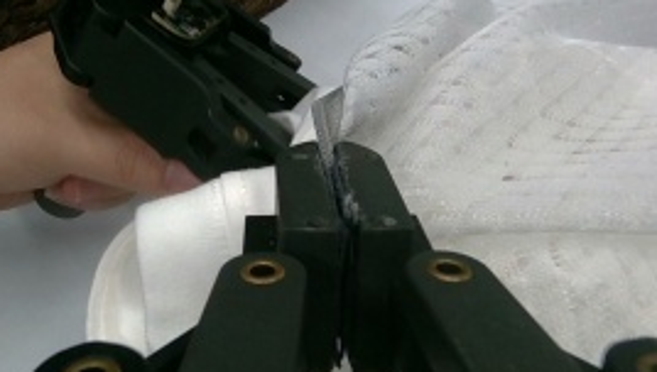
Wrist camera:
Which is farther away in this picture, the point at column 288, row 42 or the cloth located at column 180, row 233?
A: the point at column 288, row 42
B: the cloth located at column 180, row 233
A
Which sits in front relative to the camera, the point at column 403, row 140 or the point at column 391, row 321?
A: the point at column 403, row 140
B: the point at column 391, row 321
B
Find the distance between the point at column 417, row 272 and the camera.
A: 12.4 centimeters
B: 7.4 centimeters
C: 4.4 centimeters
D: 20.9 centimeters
B
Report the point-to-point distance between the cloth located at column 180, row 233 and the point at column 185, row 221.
0.3 centimeters
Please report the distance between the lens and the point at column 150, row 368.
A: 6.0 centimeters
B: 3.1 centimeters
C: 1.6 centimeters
A
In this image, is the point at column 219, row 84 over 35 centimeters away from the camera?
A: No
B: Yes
A
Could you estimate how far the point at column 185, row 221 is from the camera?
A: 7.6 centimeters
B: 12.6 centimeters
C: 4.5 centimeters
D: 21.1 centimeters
B
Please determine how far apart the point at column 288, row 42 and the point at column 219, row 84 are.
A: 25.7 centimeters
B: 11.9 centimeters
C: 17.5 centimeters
C
